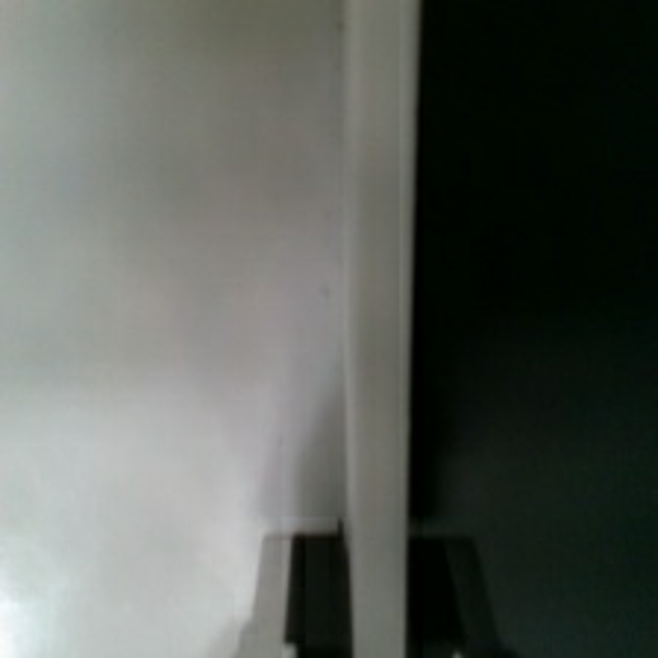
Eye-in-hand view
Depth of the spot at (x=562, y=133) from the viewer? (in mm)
90 mm.
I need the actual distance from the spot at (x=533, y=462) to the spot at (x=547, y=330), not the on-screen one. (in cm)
1.7 cm.
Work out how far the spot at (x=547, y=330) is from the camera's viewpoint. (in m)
0.097 m.
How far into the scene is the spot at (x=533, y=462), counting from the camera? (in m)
0.103 m.
